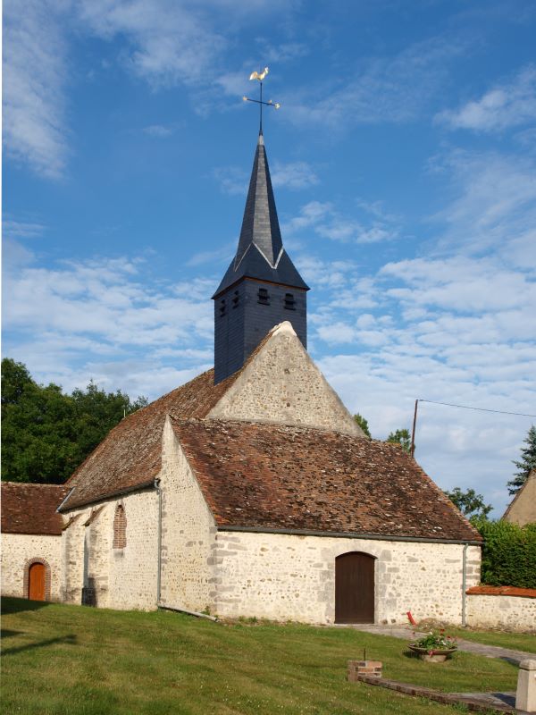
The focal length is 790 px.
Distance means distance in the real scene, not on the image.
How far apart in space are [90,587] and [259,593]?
358 inches

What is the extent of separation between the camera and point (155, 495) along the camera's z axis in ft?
72.4

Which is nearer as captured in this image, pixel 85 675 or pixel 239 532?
pixel 85 675

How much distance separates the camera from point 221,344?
27500 mm

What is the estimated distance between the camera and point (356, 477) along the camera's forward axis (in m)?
22.7

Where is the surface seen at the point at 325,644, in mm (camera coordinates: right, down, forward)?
(1168, 5821, 15961)

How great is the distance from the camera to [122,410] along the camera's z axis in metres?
43.4

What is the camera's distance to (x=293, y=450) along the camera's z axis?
22.9 m

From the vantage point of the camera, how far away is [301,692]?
1030cm

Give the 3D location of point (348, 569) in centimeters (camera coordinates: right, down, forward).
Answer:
(210, 552, 2048)

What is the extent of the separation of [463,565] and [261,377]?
26.6ft

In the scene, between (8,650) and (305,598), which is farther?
(305,598)

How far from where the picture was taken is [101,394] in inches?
1731

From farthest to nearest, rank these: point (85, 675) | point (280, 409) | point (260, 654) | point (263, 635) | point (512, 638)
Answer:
point (280, 409)
point (512, 638)
point (263, 635)
point (260, 654)
point (85, 675)

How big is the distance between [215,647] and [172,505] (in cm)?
758

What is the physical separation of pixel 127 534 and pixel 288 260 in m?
11.0

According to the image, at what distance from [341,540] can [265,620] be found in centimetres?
284

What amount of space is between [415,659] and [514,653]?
118 inches

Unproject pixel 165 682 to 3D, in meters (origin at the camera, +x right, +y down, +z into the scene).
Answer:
(-1.29, 4.11, 9.97)

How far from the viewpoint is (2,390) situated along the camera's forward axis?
4219 centimetres

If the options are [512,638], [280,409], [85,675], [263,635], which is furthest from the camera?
[280,409]

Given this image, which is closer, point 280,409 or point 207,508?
point 207,508

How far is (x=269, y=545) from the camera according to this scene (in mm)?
19375
